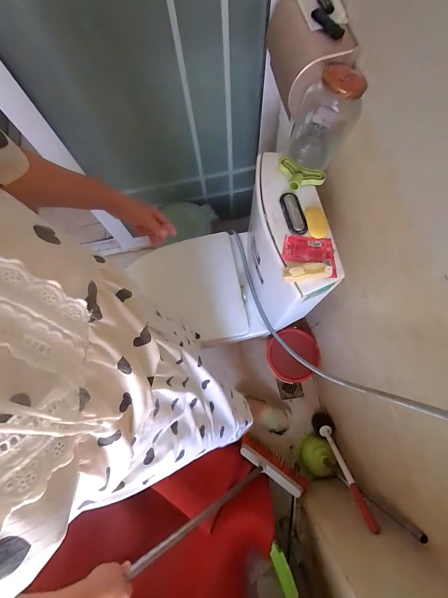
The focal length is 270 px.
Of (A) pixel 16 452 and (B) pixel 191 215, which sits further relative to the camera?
(B) pixel 191 215

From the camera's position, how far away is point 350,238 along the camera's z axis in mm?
687

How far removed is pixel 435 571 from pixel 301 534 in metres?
0.654

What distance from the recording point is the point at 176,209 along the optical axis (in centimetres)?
122.2

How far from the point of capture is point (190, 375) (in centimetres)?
55.1

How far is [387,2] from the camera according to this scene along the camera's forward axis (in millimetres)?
654

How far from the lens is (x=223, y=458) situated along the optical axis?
1.044 m

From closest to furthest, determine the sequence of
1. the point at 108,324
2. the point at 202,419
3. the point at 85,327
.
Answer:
the point at 85,327
the point at 108,324
the point at 202,419

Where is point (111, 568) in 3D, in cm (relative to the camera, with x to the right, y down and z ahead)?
(-18.4, 44.0, 43.7)

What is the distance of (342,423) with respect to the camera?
1069mm

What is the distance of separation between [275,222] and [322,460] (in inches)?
40.35

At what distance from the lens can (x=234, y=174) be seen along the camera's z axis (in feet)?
3.611

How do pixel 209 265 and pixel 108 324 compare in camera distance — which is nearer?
pixel 108 324

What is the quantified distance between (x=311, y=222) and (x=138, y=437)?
0.511m

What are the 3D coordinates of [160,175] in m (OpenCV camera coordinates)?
(-0.266, -0.517, 1.120)

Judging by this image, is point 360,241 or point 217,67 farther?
point 217,67

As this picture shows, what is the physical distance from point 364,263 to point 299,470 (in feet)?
3.221

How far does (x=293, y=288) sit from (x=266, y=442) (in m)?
0.927

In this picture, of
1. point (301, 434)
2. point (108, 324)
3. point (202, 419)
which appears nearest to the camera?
point (108, 324)

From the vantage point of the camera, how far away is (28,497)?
16.2 centimetres

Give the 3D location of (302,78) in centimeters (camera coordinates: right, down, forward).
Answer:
(15.1, -42.2, 50.8)

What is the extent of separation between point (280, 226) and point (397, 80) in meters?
0.310

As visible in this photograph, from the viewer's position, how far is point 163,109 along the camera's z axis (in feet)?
2.714
